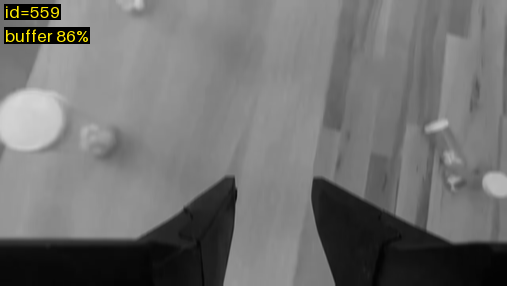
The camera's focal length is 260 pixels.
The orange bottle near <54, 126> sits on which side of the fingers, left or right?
Left
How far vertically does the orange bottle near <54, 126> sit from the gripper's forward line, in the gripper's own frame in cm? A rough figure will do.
3cm up
